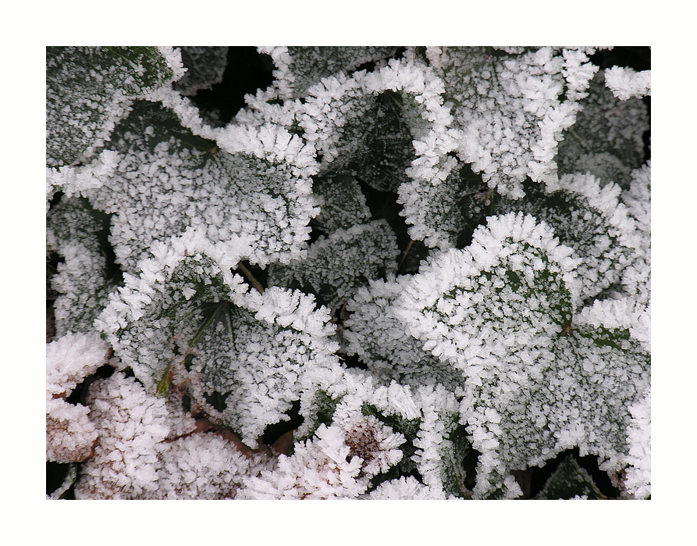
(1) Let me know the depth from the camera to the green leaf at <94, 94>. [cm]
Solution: Around 10.7cm.
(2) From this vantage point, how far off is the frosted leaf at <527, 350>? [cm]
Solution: Around 10.9cm.
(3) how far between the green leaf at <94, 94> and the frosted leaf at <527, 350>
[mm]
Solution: Around 98mm.
